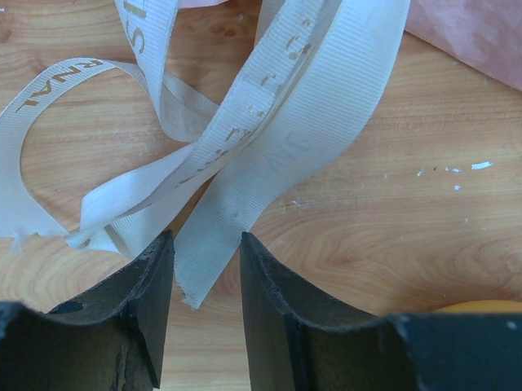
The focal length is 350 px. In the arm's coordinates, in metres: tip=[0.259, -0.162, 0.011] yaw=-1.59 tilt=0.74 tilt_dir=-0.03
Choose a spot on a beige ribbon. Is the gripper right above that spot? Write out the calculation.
Beige ribbon: pixel (266, 122)
Spot straight below the gripper: (206, 239)
Gap right in the picture ≈ 0.016 m
Gap up in the picture ≈ 0.046 m
Picture right, in the arm's axes = (cos(yaw), sin(yaw)) = (cos(-1.59), sin(-1.59)) = (-0.019, -1.000)
Picture up, in the arm's axes = (-sin(yaw), cos(yaw)) = (1.000, -0.019)
Move = gap right * picture right + gap up * picture up = 0.016 * (-0.019, -1.000) + 0.046 * (1.000, -0.019) = (0.046, -0.017) m
New position = tip + move = (0.259, -0.162) + (0.046, -0.017) = (0.305, -0.179) m
Length of the move = sqrt(0.046^2 + (-0.017)^2) = 0.049 m
Lined up (within 0.02 m)? 0.049 >= 0.02, so no
